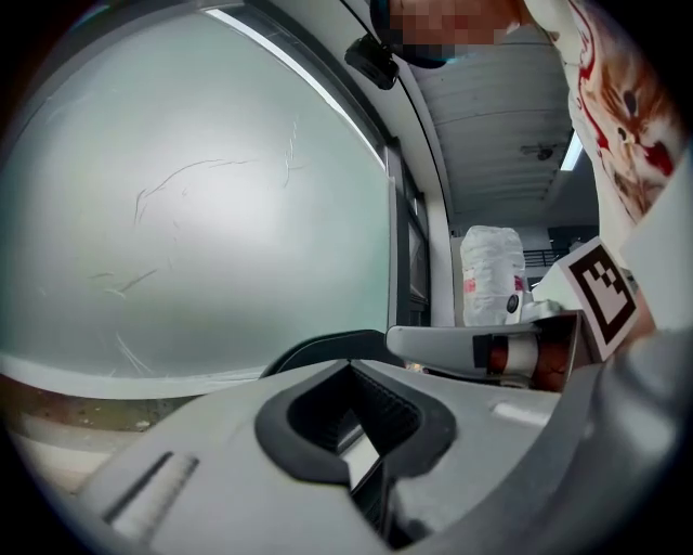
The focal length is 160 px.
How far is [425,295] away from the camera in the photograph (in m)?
1.67

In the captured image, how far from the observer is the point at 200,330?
25.1 cm

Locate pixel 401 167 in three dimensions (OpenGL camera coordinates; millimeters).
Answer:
(415, 865, -1114)

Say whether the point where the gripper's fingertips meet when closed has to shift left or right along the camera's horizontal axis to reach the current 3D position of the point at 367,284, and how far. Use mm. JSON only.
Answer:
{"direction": "right", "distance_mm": 84}

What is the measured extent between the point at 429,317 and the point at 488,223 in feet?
6.94

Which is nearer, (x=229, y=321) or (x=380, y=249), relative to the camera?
(x=229, y=321)

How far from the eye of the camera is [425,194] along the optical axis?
1.87 m

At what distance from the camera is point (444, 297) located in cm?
157.9

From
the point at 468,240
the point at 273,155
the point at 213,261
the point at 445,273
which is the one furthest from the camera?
the point at 445,273

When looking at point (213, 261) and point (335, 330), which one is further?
point (335, 330)

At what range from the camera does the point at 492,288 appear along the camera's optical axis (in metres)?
0.46

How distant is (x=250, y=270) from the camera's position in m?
0.35

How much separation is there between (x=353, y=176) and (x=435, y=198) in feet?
5.09

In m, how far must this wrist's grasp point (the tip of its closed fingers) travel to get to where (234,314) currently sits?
0.33

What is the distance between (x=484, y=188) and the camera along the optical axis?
72.41 inches

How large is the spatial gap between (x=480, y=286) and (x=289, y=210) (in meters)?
0.69

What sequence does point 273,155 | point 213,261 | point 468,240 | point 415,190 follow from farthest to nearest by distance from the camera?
point 415,190 > point 468,240 > point 273,155 > point 213,261

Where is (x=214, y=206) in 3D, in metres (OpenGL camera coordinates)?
(-0.294, 0.155, -0.283)

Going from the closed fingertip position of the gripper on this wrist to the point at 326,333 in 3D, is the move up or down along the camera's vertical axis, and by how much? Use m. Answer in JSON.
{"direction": "down", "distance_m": 0.141}

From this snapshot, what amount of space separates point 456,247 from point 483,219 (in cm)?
151.2

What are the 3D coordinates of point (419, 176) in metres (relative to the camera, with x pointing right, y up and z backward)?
(0.823, 1.169, -1.628)

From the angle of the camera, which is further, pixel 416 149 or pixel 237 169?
pixel 416 149

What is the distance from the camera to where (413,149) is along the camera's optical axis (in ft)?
4.22

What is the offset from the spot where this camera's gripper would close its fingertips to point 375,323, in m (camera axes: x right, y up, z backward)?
(0.130, -0.191, -0.712)

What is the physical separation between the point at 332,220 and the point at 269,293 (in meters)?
0.37

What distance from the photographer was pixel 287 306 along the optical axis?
427mm

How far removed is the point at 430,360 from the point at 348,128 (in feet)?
3.72
